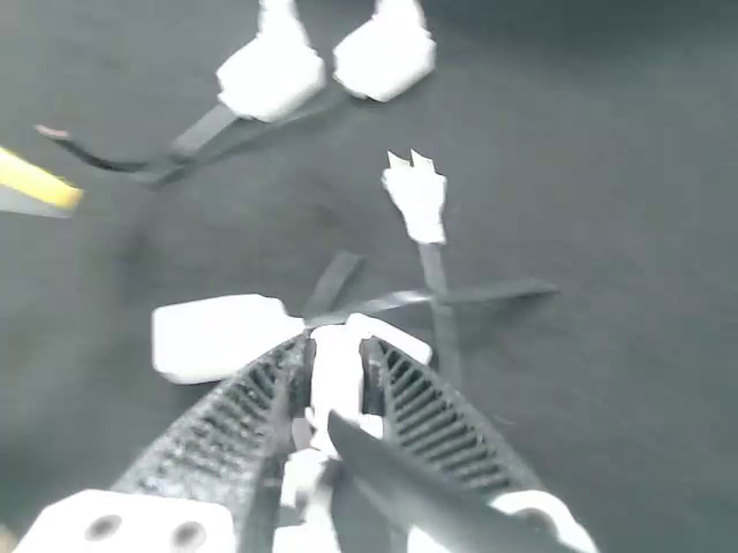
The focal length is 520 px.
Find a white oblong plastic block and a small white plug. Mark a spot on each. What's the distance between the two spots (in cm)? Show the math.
White oblong plastic block: pixel (205, 339), depth: about 21.8 cm
Small white plug: pixel (416, 189), depth: about 26.5 cm
Gap in the image plane: about 11.6 cm
Depth gap = 26.5 - 21.8 = 4.7 cm
Straight-line distance = sqrt(gap in the image plane^2 + depth gap^2) = sqrt(11.6^2 + 4.7^2) = 12.5 cm
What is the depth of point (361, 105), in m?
0.300
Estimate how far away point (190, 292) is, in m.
0.247
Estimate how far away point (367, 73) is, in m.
0.302
